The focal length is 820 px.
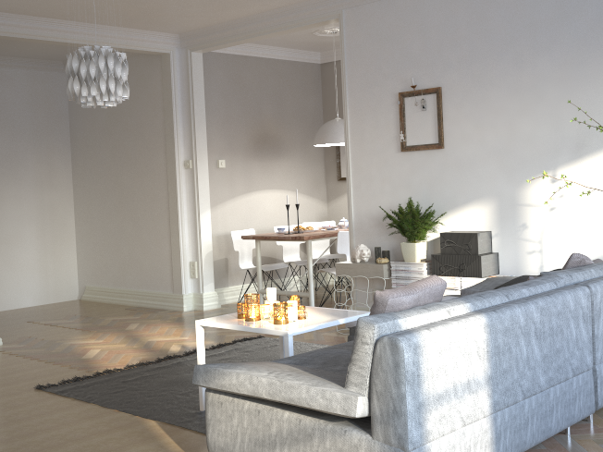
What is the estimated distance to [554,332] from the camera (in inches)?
140

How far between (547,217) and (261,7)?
3.11m

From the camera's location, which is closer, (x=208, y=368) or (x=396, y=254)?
(x=208, y=368)

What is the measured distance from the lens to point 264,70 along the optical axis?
9162mm

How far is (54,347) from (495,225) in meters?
3.63

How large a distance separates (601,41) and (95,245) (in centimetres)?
608

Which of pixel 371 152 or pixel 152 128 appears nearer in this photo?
pixel 371 152

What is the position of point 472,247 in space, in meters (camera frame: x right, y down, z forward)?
(1.23, 0.15, 5.91)

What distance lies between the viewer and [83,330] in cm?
744

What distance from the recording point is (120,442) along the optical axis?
4054mm

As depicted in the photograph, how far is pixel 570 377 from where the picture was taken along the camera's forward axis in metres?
3.66

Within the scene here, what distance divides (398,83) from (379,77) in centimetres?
19

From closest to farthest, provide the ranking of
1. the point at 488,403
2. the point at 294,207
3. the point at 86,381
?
1. the point at 488,403
2. the point at 86,381
3. the point at 294,207

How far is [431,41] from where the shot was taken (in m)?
6.25

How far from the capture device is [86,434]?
4207mm

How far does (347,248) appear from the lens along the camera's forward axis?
24.5 feet

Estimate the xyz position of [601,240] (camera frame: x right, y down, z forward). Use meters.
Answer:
(1.99, 0.10, 5.46)

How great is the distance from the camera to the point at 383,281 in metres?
6.73

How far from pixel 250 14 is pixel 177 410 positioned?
4076 millimetres

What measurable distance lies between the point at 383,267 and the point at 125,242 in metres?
3.68

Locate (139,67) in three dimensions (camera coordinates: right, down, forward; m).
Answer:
(-1.71, -1.68, 8.59)

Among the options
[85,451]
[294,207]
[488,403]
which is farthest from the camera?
[294,207]

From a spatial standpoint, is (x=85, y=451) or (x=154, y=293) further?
(x=154, y=293)
